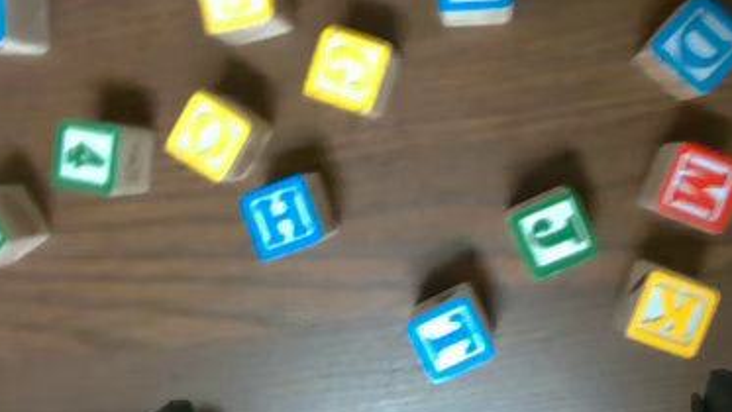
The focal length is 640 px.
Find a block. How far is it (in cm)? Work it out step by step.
Location: (699, 46)
Edges: (666, 23), (725, 77)
Size in the image = sqrt((725 - 666)^2 + (77 - 23)^2) = 80 px
Physical size ≈ 3.3 cm
Distance from the camera = focal length * physical size / size in the image = 640 * 3.3 / 80 = 26.4 cm
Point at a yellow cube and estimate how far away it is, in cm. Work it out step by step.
Location: (350, 81)
Edges: (341, 106), (364, 35)
Size in the image = sqrt((364 - 341)^2 + (106 - 35)^2) = 75 px
Physical size ≈ 3.1 cm
Distance from the camera = focal length * physical size / size in the image = 640 * 3.1 / 75 = 26.5 cm
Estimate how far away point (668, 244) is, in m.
0.294
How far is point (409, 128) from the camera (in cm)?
30.0
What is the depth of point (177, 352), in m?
0.319
